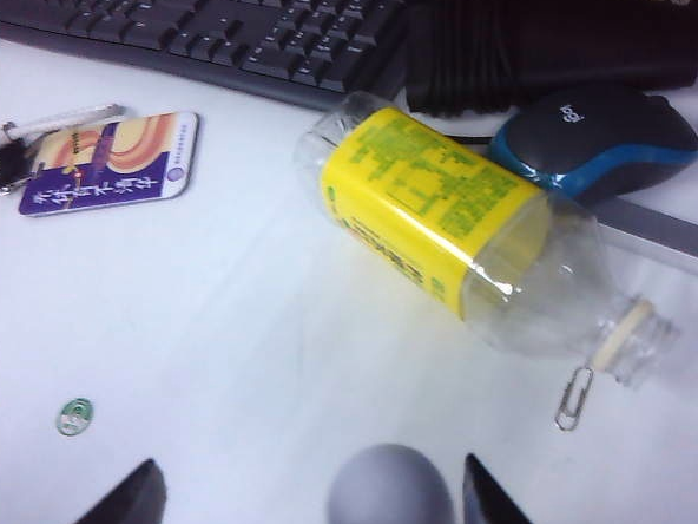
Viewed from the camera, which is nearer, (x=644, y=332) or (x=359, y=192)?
(x=644, y=332)

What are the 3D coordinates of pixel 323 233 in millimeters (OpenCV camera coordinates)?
(-14, -16, 288)

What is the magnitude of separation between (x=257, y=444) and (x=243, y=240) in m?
0.111

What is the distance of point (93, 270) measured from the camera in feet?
1.020

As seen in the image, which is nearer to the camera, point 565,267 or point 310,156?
point 565,267

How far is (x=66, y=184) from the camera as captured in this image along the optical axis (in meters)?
0.344

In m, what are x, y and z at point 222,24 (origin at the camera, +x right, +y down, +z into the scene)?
(-0.083, -0.156, 0.355)

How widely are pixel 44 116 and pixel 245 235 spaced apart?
207 millimetres

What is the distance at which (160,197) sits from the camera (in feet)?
1.059

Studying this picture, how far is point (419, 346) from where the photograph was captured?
0.245 m

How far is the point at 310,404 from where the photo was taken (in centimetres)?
24.3

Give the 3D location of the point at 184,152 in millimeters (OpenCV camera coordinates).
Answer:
(-102, -68, 336)

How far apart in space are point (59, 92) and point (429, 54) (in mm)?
279

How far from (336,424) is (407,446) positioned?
3.2cm

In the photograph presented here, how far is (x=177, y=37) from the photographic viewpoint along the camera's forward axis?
0.360 m

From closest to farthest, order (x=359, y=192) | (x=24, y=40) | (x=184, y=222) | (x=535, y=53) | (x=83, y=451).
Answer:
(x=359, y=192) < (x=83, y=451) < (x=535, y=53) < (x=184, y=222) < (x=24, y=40)

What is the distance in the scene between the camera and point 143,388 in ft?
0.875

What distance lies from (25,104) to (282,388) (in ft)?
1.030

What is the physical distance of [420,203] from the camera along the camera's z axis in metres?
0.214

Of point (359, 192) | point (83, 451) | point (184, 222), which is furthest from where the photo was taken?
point (184, 222)

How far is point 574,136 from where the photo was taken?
0.749ft

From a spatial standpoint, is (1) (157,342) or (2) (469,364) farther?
(1) (157,342)

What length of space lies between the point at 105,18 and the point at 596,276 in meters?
0.376
